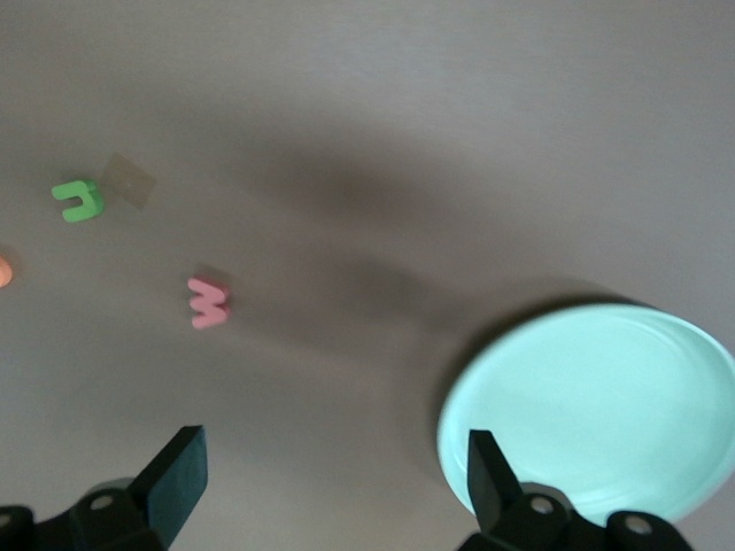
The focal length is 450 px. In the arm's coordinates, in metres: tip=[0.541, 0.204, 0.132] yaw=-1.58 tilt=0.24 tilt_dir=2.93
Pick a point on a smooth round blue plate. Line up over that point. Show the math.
Smooth round blue plate: at (605, 401)
Spot straight below the gripper: (361, 296)
Gap right in the picture ≈ 0.171 m
Gap up in the picture ≈ -0.076 m
Picture right, in the arm's axes = (cos(yaw), sin(yaw)) = (cos(-1.58), sin(-1.58)) = (-0.009, -1.000)
Picture up, in the arm's axes = (-sin(yaw), cos(yaw)) = (1.000, -0.009)
Move = gap right * picture right + gap up * picture up = 0.171 * (-0.009, -1.000) + (-0.076) * (1.000, -0.009) = (-0.078, -0.170) m
Goal = tip + move = (0.541, 0.204) + (-0.078, -0.170) = (0.463, 0.034) m
Distance to move = sqrt((-0.078)^2 + (-0.170)^2) = 0.187 m
Lined up already (within 0.02 m)? 0.187 >= 0.02, so no
